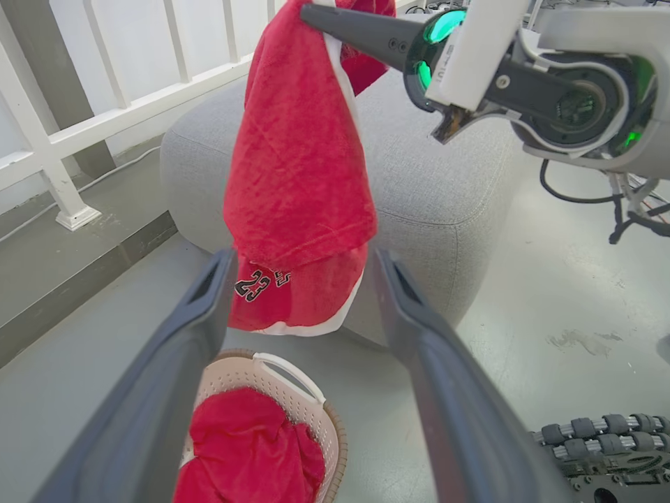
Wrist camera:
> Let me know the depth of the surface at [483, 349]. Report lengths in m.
0.665 m
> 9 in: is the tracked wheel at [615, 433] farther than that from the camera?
Yes
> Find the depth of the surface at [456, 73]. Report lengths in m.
0.158 m
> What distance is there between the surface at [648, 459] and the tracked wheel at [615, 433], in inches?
1.7 in
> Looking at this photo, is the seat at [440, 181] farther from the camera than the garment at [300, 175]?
Yes
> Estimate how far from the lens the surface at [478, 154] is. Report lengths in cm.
48.9 cm
